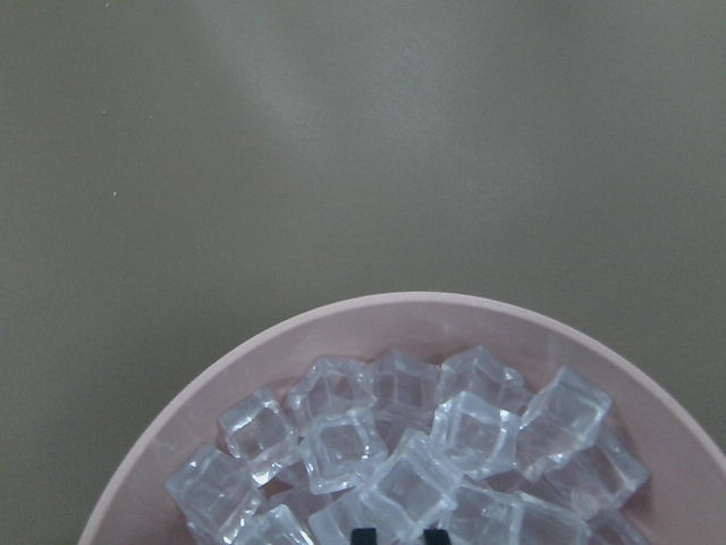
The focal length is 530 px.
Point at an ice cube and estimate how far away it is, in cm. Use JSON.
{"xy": [212, 488], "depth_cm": 17.4}
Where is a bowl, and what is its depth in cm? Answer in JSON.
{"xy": [678, 510], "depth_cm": 17.4}
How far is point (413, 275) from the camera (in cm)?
28.0
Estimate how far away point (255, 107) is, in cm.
31.7
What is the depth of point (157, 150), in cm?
30.6
